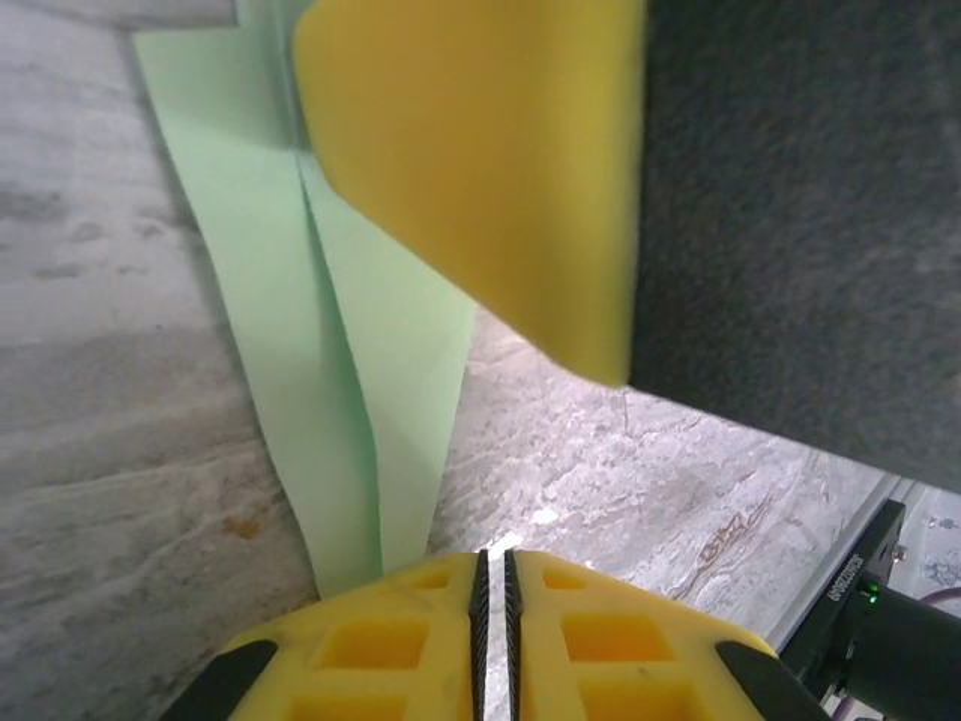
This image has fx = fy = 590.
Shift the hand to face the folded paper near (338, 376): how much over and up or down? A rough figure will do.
2 centimetres to the left / 4 centimetres up

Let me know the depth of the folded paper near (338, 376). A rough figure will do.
7 centimetres

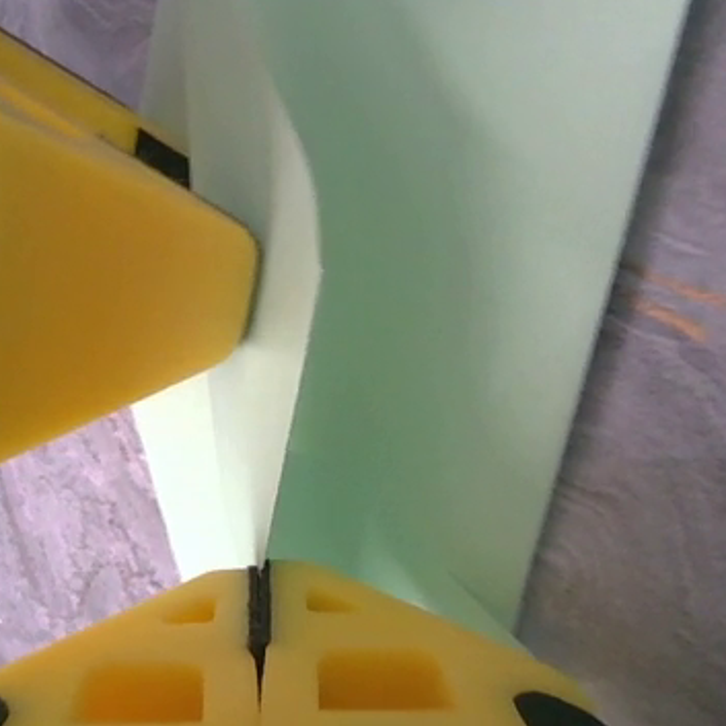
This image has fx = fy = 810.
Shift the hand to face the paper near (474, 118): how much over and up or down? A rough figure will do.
3 centimetres to the right / 5 centimetres up

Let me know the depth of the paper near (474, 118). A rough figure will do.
9 centimetres

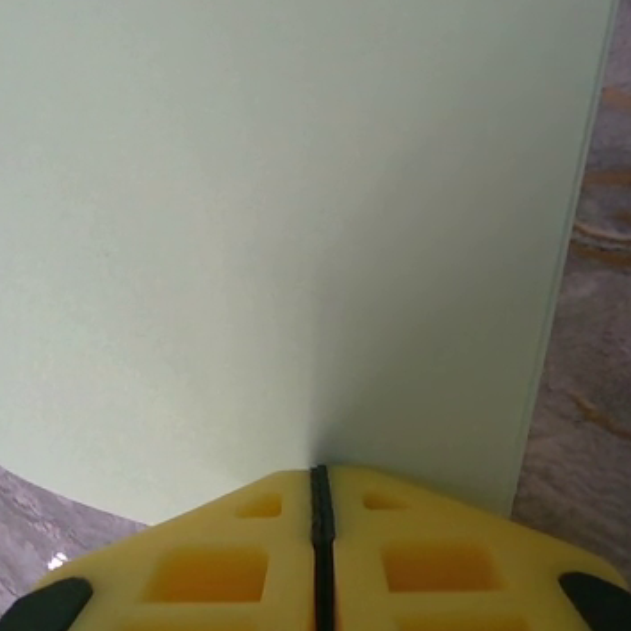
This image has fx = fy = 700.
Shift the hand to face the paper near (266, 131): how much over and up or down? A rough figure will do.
1 centimetre to the left / 5 centimetres up

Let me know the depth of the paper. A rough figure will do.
8 centimetres

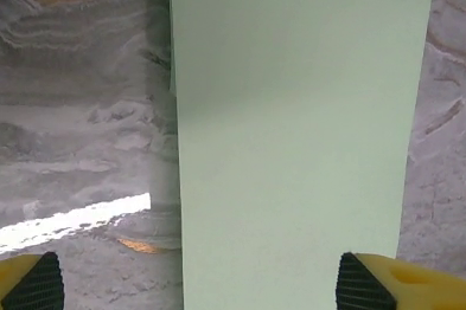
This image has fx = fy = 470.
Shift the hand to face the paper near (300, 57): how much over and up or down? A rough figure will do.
3 centimetres to the right / 2 centimetres up

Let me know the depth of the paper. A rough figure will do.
15 centimetres

